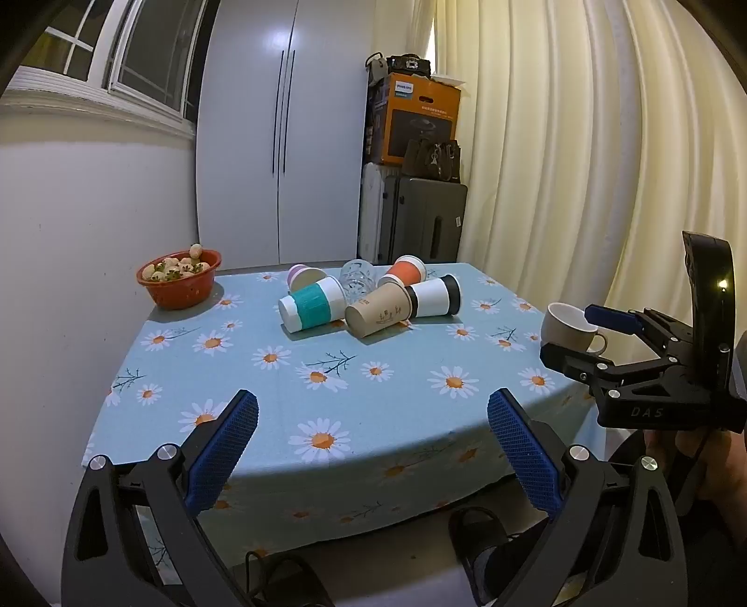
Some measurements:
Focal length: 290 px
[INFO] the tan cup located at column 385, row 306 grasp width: 5.6cm
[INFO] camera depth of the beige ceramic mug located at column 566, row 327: 37.6cm
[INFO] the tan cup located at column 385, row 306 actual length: 10.2cm
